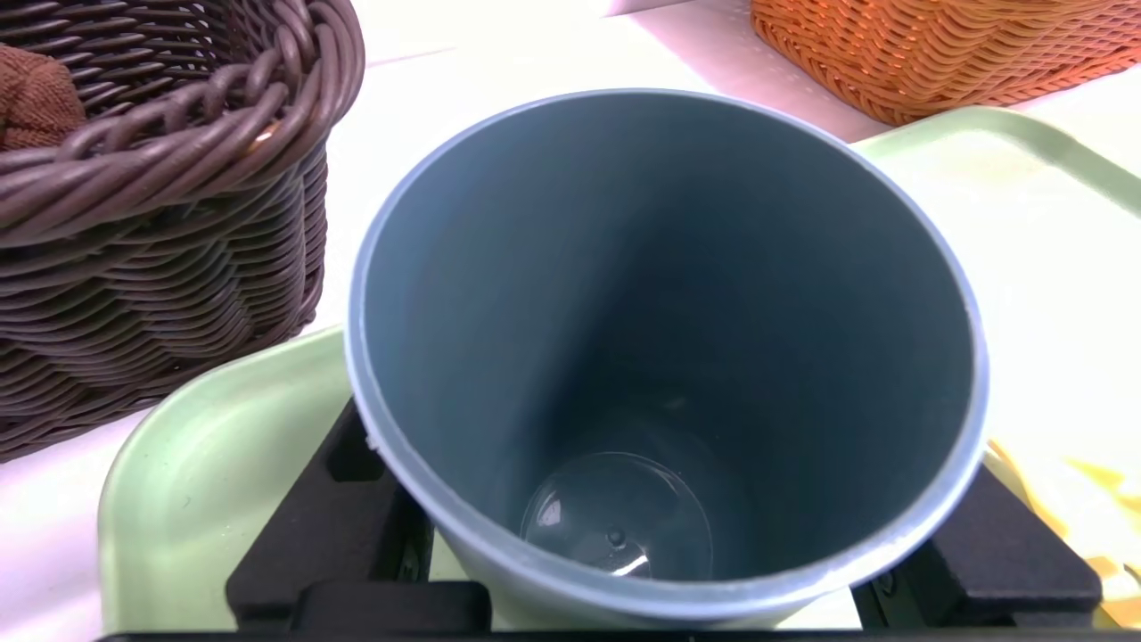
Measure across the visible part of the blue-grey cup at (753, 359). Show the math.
True span: about 7.5 cm
Edges: (348, 359), (985, 359)
Span in the image = 985 - 348 = 637 px
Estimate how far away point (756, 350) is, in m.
0.120
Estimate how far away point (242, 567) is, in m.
0.073
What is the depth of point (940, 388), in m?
0.073
